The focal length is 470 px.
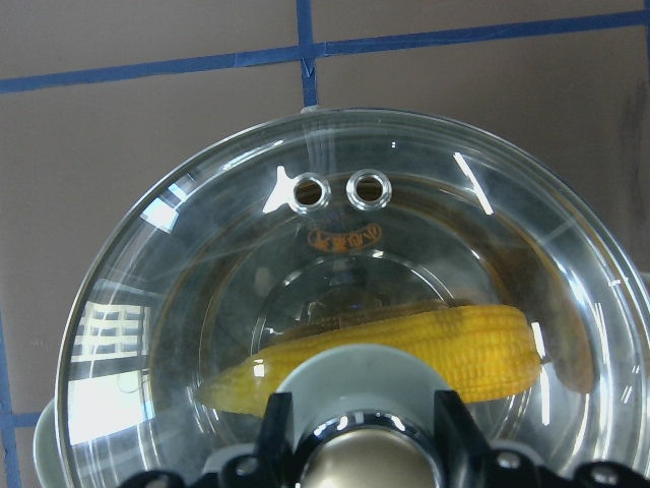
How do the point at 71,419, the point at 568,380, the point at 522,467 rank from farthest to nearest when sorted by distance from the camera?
the point at 568,380, the point at 71,419, the point at 522,467

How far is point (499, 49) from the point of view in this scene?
324 mm

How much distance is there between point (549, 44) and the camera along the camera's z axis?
32.4cm

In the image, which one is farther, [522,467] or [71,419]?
[71,419]

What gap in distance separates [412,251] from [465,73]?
0.136 m

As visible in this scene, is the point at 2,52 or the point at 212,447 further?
the point at 2,52

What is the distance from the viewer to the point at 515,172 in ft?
0.665

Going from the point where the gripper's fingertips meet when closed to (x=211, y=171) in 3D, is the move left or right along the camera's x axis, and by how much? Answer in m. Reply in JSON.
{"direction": "left", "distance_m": 0.062}

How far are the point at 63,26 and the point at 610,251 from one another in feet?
1.200

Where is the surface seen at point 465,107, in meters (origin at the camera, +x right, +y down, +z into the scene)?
(0.093, -0.093, 0.325)

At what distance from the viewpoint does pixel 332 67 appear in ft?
1.069

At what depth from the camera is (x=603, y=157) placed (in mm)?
325

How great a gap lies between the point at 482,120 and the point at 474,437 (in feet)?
0.828

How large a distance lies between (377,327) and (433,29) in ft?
0.692

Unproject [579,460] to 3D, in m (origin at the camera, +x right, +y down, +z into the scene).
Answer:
(0.114, 0.101, 0.214)

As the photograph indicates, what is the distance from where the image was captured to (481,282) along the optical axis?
0.899 ft

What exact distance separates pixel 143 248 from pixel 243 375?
0.088 meters

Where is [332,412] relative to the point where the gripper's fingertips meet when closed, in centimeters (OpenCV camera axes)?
(-1.0, -0.8, -1.6)

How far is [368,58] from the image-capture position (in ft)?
1.068

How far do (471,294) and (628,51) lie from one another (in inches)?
8.18

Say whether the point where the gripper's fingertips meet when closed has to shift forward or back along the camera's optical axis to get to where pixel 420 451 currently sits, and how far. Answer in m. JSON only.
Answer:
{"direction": "back", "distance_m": 0.027}

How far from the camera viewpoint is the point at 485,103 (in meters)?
0.325

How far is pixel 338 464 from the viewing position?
0.130 m

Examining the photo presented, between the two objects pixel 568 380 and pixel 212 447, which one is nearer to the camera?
pixel 568 380

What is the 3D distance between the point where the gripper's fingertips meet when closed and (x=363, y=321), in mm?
139

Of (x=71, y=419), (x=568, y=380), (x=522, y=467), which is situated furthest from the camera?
(x=568, y=380)

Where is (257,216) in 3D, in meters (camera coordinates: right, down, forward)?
(-0.038, -0.013, 0.240)
